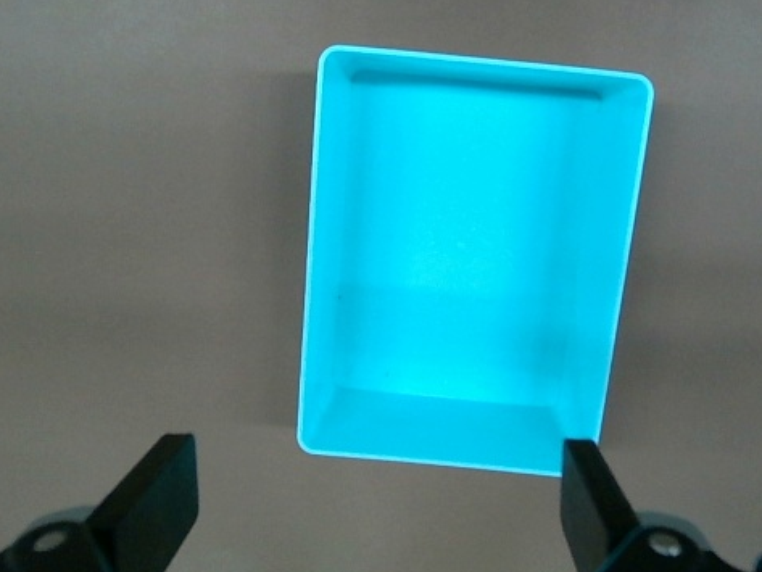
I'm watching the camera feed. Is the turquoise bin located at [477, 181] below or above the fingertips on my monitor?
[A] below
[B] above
B
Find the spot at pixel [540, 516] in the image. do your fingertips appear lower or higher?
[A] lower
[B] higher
B
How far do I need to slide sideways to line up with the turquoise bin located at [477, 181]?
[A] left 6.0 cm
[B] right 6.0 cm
B
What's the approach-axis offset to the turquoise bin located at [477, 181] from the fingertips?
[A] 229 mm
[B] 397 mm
B
